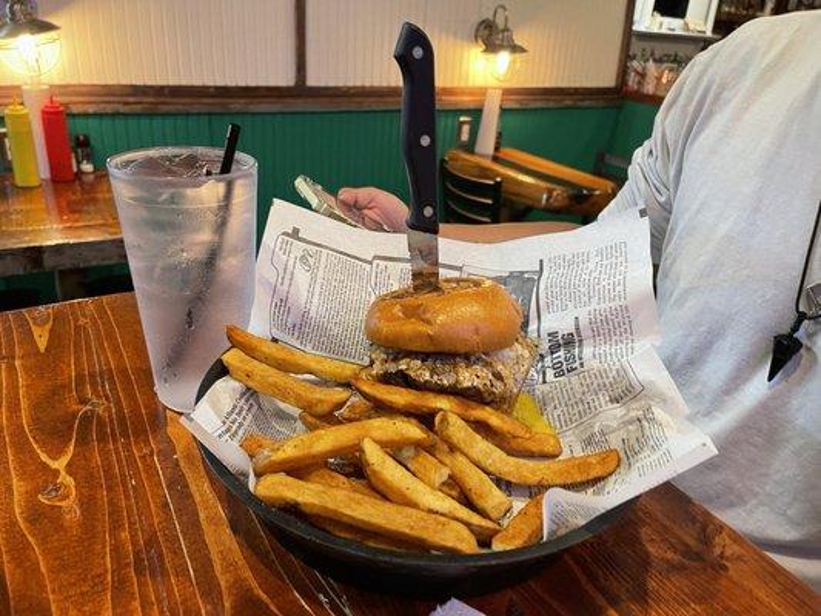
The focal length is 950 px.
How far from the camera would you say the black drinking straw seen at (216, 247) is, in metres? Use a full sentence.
In camera coordinates, the black drinking straw seen at (216, 247) has a depth of 0.582 m.
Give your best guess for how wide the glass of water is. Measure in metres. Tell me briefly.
The glass of water has a width of 0.078 m.
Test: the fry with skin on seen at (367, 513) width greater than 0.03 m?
no
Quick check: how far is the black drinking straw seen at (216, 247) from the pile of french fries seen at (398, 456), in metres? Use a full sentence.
The direct distance between the black drinking straw seen at (216, 247) and the pile of french fries seen at (398, 456) works out to 0.182 m.
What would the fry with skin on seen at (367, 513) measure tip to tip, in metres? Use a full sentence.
The estimated length of the fry with skin on seen at (367, 513) is 0.108 m.
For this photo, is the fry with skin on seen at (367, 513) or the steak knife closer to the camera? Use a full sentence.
Weighing the fry with skin on seen at (367, 513) against the steak knife for camera distance, the nearer is the fry with skin on.
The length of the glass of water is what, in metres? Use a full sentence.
The estimate for the length of the glass of water is 0.161 m.
